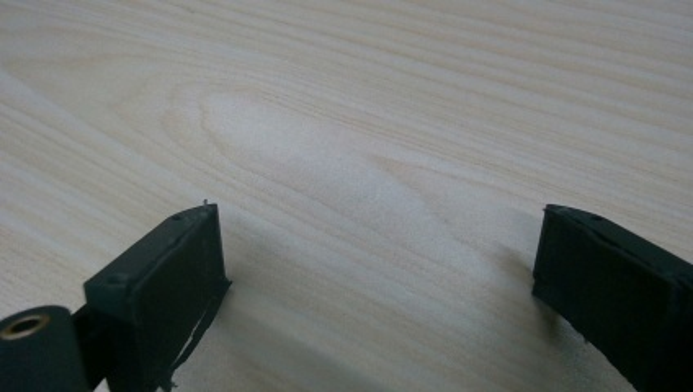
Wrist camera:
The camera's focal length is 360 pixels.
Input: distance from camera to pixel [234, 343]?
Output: It's about 9.3 centimetres away.
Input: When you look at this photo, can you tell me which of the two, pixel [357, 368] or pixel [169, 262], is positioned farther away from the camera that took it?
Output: I think pixel [357, 368].
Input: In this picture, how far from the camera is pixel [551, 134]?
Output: Its depth is about 12.2 centimetres.
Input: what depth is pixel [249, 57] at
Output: Pixel [249, 57] sits about 14.3 centimetres away.
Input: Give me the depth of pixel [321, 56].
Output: About 14.3 centimetres.
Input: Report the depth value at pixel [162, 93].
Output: About 13.5 centimetres.
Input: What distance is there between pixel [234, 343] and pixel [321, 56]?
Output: Around 10.9 centimetres.
